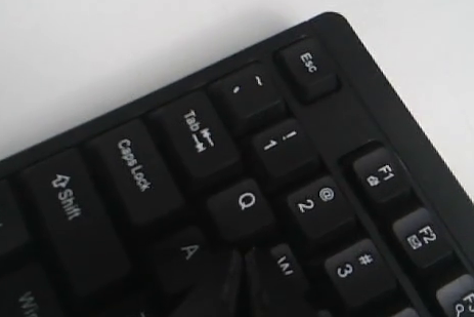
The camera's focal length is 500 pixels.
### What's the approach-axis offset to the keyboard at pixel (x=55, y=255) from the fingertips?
0.4 inches forward.

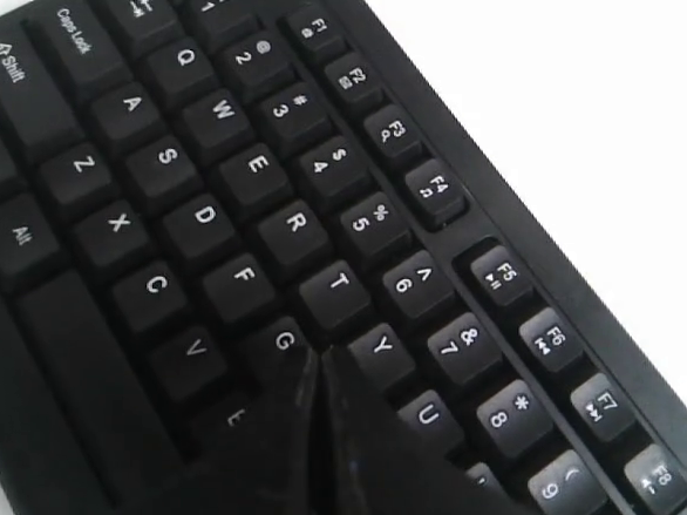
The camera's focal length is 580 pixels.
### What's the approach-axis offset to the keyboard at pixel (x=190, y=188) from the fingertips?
1.8 inches forward.

